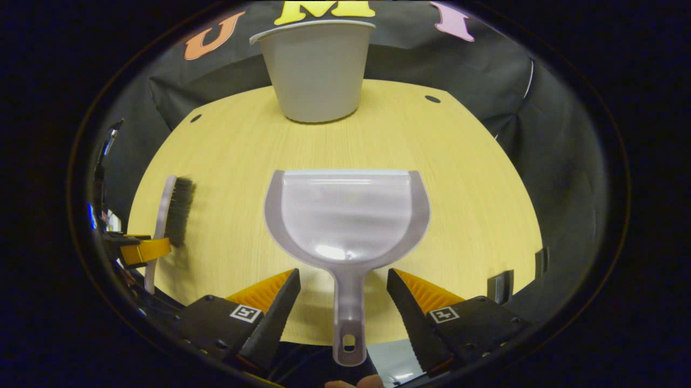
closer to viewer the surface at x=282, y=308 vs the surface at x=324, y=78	the surface at x=282, y=308
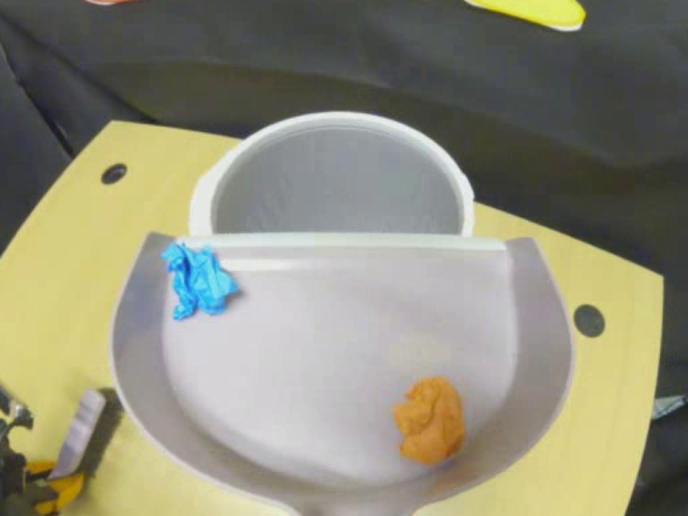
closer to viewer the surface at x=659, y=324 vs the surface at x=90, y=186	the surface at x=659, y=324
